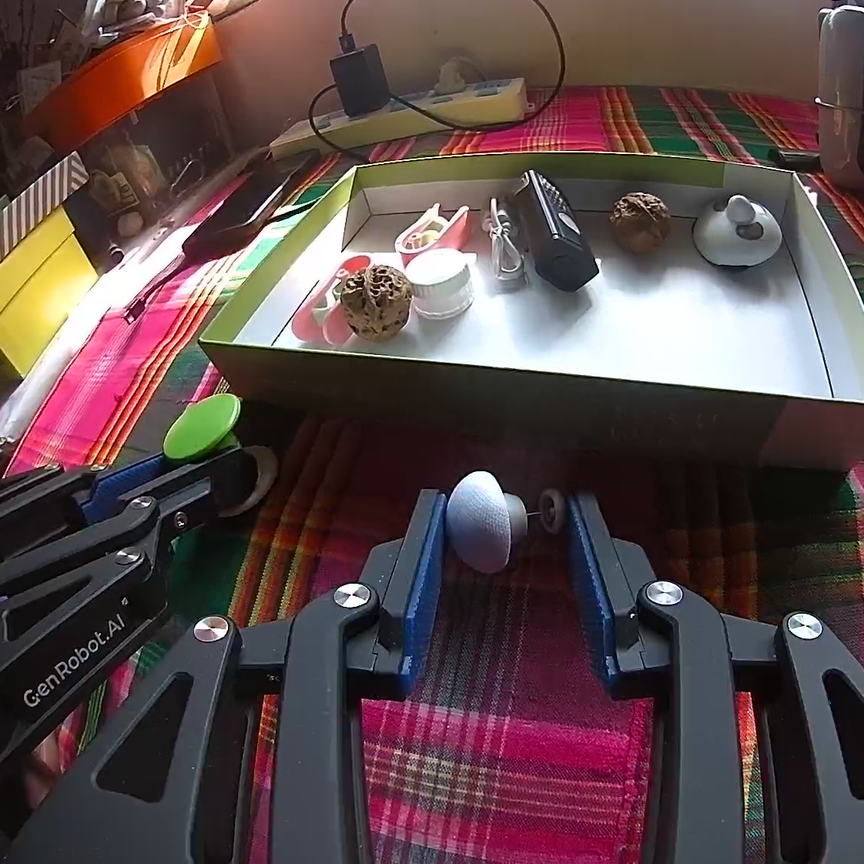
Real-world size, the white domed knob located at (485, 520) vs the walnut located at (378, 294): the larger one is the walnut.
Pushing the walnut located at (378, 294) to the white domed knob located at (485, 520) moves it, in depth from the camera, closer
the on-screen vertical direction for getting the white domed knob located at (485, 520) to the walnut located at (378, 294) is up
